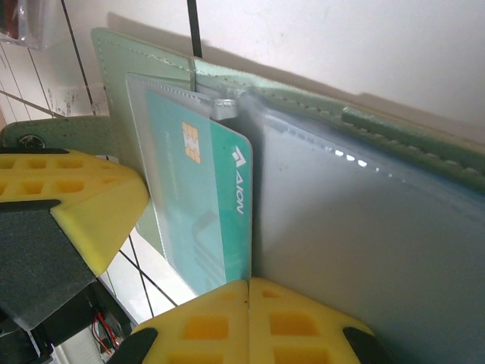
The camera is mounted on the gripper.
Input: how should u move the fingers to reach the teal card near (202, 159) (side, height, depth)
Output: Left by 1.3 cm; up by 4.1 cm; forward by 1.1 cm
